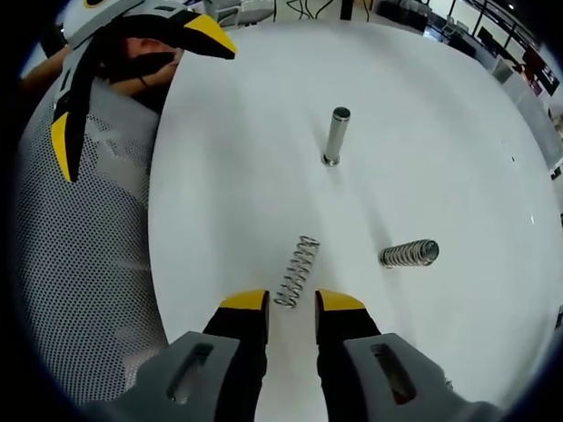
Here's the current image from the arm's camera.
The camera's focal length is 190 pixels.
**Question:** What is the distance between the camera and the loose spring seen at (296, 272)? Answer in a sentence.
**Answer:** The depth of the loose spring seen at (296, 272) is 134 millimetres.

**Question:** Is the separation between pixel (423, 299) and the camera under 70 millimetres?
**Answer:** Nope

**Question:** How far apart are pixel (439, 289) and the loose spring seen at (296, 272) in real space, point to point? Answer in a sentence.
**Answer:** The distance separating pixel (439, 289) and the loose spring seen at (296, 272) is roughly 132 millimetres.

**Question:** Give the depth of pixel (439, 289) relative to the camera. Answer in a sentence.
**Answer:** In this image, the depth of pixel (439, 289) is roughly 116 millimetres.

**Question:** Tell me how far into the scene pixel (303, 313) sits, measured from the camera. Answer in a sentence.
**Answer:** Seen from the camera, pixel (303, 313) lies at a depth of 125 millimetres.

**Question:** How far is pixel (395, 185) from pixel (428, 98)? Answer in a sentence.
**Answer:** Pixel (395, 185) and pixel (428, 98) are 189 millimetres apart.

**Question:** What's the z-distance of pixel (175, 265) from the camera? Answer in a sentence.
**Answer:** Pixel (175, 265) sits 142 millimetres from the camera.

